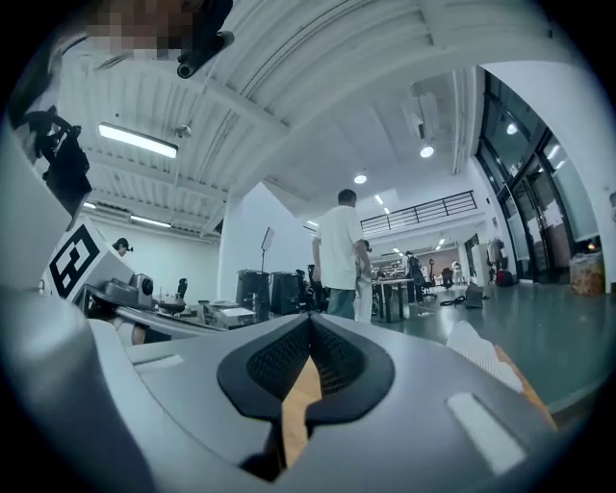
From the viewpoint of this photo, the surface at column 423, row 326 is 1.74 m away.
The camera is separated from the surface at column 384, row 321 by 2.36 m.
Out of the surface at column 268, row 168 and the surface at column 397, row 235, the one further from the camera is the surface at column 397, row 235.
